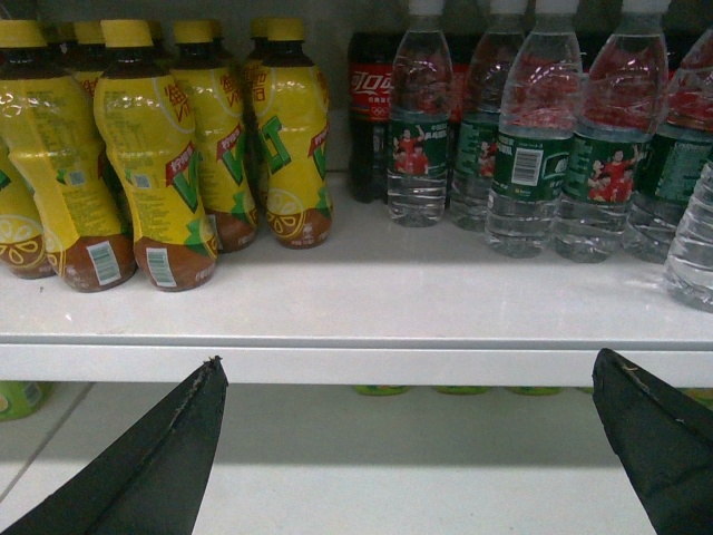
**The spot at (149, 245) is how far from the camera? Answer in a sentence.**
It's 14.1 inches away.

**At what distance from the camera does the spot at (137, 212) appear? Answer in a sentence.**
It's 13.8 inches away.

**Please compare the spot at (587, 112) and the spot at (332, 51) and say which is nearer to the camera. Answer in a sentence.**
The spot at (587, 112) is closer to the camera.

